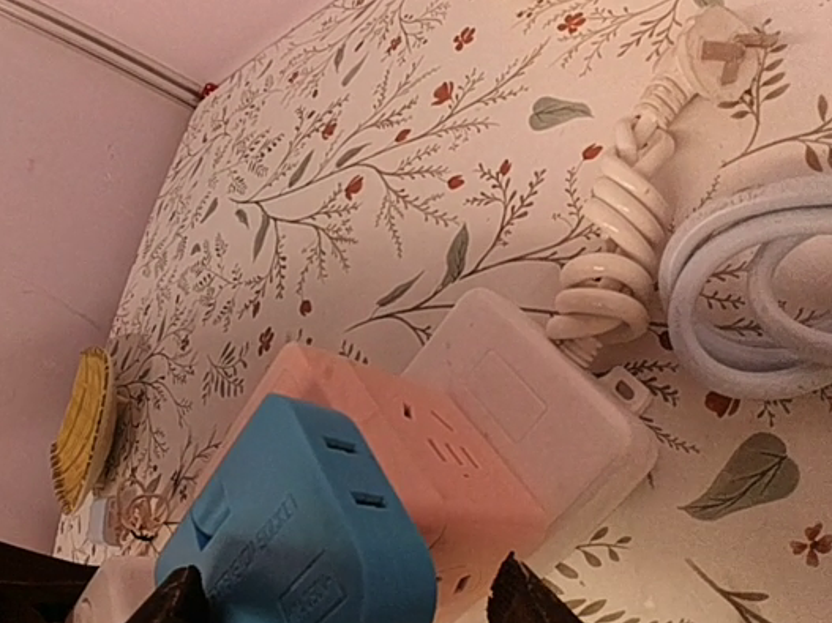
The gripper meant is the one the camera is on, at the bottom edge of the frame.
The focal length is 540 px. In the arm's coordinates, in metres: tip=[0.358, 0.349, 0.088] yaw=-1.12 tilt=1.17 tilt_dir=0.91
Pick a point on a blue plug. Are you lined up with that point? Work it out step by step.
Blue plug: pixel (302, 559)
Where the gripper would land if it went straight down: (350, 594)
Error right in the picture ≈ 0.010 m, ignoring height (the point only appears left of the landing spot because of the viewpoint)
Error up in the picture ≈ 0.005 m
Picture right, in the arm's axes = (cos(yaw), sin(yaw)) = (cos(-1.12), sin(-1.12)) = (0.436, -0.900)
Picture up, in the arm's axes = (-sin(yaw), cos(yaw)) = (0.900, 0.436)
Move = error right × picture right + error up × picture up = 0.010 × (0.436, -0.900) + 0.005 × (0.900, 0.436) = (0.009, -0.007) m
Target = tip + move = (0.358, 0.349) + (0.009, -0.007) = (0.367, 0.342) m
Length of the move = √(0.009² + (-0.007)²) = 0.011 m
Lined up (within 0.02 m)? 0.011 < 0.02, so yes
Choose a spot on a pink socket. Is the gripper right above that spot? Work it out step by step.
Pink socket: pixel (423, 451)
Where the gripper would land if it went straight down: (350, 594)
Error right in the picture ≈ 0.006 m
Error up in the picture ≈ 0.030 m
Picture right, in the arm's axes = (cos(yaw), sin(yaw)) = (cos(-1.12), sin(-1.12)) = (0.436, -0.900)
Picture up, in the arm's axes = (-sin(yaw), cos(yaw)) = (0.900, 0.436)
Move = error right × picture right + error up × picture up = 0.006 × (0.436, -0.900) + 0.030 × (0.900, 0.436) = (0.030, 0.008) m
Target = tip + move = (0.358, 0.349) + (0.030, 0.008) = (0.388, 0.357) m
Length of the move = √(0.030² + 0.008²) = 0.031 m
Lined up (within 0.02 m)? 0.031 ≥ 0.02, so no
